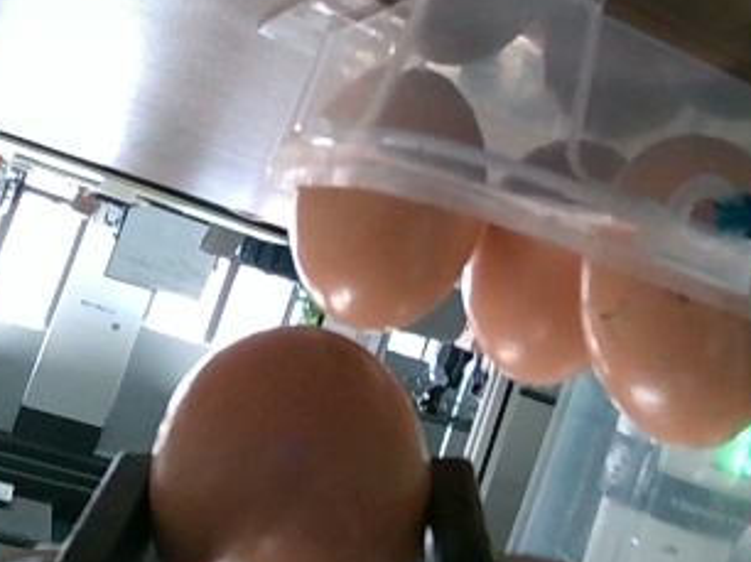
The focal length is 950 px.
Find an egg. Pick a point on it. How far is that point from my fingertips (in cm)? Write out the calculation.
Where the fingertips would meet: pixel (299, 506), depth ~ 16.4 cm
Egg: pixel (288, 477), depth ~ 13.5 cm
Forward = object depth - fingertip depth = 13.5 - 16.4 = -2.9 cm
Right of the fingertips ~ 0.0 cm
Down from the fingertips ~ -1.5 cm
Straight-line distance = sqrt(forward**2 + right**2 + down**2) = sqrt((-2.9)**2 + 0.0**2 + (-1.5)**2) = 3.3 cm
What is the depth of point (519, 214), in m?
0.14
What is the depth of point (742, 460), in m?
0.18
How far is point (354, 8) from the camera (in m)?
0.18
